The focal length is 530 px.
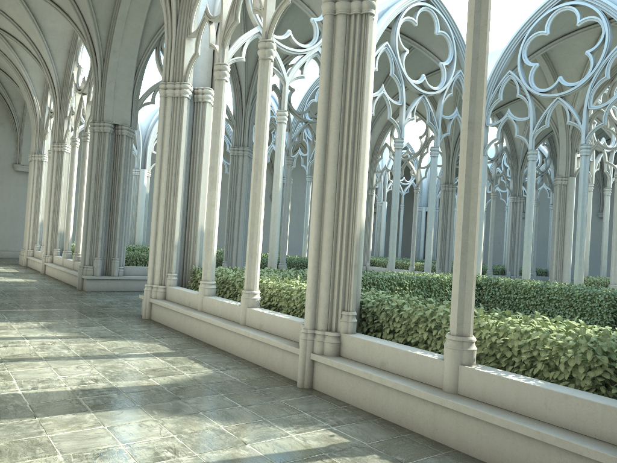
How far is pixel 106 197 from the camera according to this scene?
12933mm

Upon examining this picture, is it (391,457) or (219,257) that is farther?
(219,257)

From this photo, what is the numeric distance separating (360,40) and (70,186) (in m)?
12.4

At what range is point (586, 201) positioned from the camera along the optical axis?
12.0 meters

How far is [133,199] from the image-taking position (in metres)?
22.0

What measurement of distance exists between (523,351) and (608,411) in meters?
0.89

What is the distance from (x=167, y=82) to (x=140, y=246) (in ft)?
43.8

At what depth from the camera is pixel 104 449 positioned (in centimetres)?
357

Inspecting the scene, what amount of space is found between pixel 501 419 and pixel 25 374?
4.39 m

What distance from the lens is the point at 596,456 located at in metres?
3.12

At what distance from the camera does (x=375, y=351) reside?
16.2ft

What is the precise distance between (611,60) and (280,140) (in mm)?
7474

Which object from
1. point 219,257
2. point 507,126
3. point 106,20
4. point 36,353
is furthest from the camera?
point 507,126

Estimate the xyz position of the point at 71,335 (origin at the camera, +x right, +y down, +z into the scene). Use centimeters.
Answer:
(-324, 142, 730)

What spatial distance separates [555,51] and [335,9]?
42.0 ft

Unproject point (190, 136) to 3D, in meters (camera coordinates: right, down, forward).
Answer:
(-2.08, -1.67, 9.42)

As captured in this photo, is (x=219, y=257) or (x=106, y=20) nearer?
(x=106, y=20)

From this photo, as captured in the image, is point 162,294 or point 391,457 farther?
point 162,294

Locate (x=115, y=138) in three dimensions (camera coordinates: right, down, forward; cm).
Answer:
(-473, -229, 1314)

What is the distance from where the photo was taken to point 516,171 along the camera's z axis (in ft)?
76.9

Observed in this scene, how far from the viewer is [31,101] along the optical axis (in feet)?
63.2

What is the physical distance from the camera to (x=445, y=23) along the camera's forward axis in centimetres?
1340

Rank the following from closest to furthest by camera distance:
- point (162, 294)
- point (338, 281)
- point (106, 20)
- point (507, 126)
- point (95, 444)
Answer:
point (95, 444) → point (338, 281) → point (162, 294) → point (106, 20) → point (507, 126)
